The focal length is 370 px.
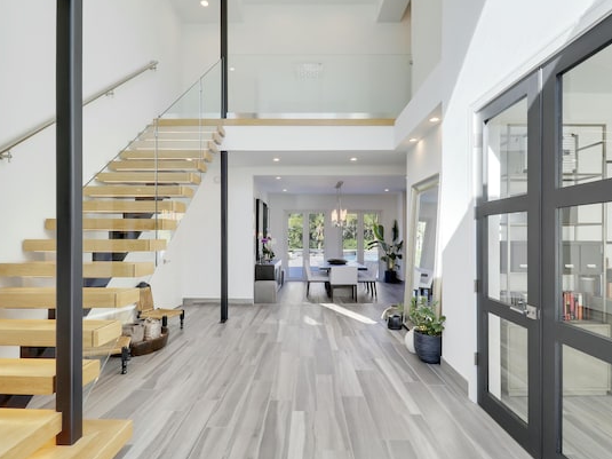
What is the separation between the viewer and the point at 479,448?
2407 mm

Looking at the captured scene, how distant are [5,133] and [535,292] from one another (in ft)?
14.0

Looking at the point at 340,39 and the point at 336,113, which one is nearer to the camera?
the point at 336,113

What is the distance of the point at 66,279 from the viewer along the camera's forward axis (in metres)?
1.97

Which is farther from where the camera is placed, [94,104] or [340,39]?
[340,39]

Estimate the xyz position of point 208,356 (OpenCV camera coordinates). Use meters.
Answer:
(-1.11, 1.44, 4.21)

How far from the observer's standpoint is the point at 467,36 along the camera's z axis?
3282 mm

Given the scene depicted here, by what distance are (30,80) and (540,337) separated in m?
4.62

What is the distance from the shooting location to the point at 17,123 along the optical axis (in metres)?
3.30

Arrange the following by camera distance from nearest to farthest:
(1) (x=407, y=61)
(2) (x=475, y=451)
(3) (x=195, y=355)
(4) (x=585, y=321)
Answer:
(4) (x=585, y=321), (2) (x=475, y=451), (3) (x=195, y=355), (1) (x=407, y=61)

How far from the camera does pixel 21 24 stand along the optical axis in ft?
11.0

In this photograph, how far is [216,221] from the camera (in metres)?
7.39

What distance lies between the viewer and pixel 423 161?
5.32m

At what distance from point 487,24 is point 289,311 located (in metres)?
5.11

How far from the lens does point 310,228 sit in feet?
40.7

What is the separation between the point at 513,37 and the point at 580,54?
2.42 ft

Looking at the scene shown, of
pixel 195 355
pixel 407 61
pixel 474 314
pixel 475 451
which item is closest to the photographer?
pixel 475 451

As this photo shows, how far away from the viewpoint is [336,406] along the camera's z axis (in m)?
2.96

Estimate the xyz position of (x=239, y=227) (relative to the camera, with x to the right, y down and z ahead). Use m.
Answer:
(-1.34, -0.05, 7.47)

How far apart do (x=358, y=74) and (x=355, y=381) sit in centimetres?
479

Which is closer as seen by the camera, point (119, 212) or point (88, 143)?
point (119, 212)

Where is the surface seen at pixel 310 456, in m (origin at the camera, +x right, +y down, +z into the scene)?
(0.03, 1.40, 2.29)

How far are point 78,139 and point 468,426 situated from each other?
316 cm
